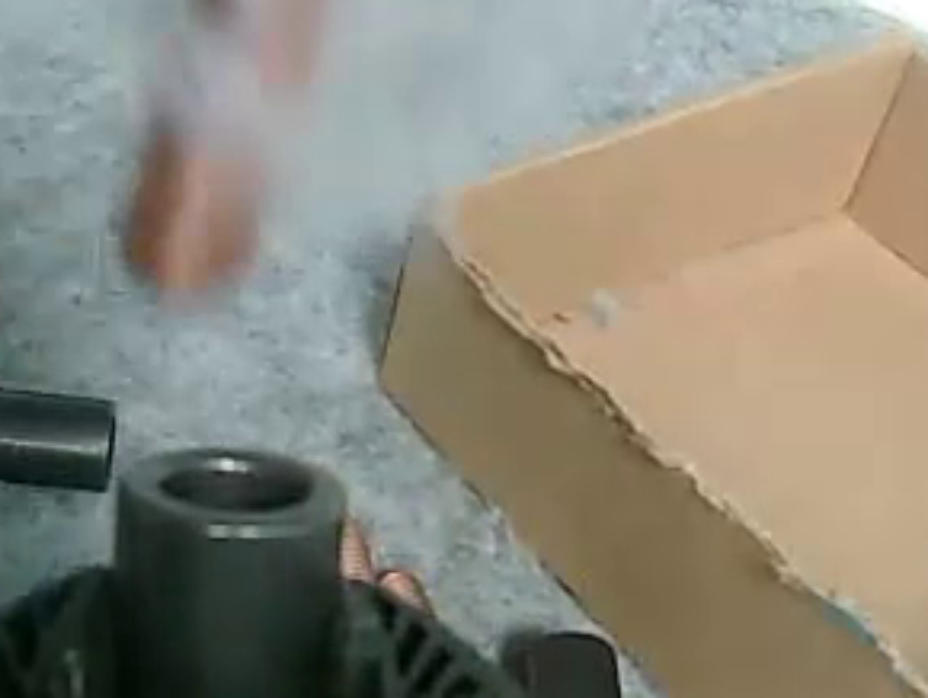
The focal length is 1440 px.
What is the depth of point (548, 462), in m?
0.28
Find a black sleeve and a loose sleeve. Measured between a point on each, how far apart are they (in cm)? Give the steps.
Black sleeve: at (222, 565), depth: about 11.3 cm
Loose sleeve: at (20, 437), depth: about 28.7 cm
Difference in the image plane: about 5.0 cm
Depth difference = 28.7 - 11.3 = 17.4 cm
Distance = sqrt(difference in the image plane^2 + depth difference^2) = sqrt(5.0^2 + 17.4^2) = 18.1 cm
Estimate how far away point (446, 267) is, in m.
0.29
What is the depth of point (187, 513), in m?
0.11
